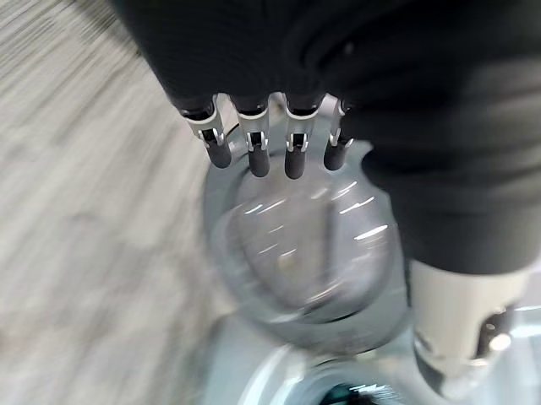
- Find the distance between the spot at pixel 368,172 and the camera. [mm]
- Estimated at 77 mm.
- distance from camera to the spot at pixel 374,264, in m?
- 0.384 m, roughly.
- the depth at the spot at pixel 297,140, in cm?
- It's roughly 16.5 cm from the lens.
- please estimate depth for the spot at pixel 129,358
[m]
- It's roughly 0.570 m from the lens.
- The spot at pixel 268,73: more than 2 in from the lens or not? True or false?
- True
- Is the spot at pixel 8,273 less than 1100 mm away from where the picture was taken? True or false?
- True
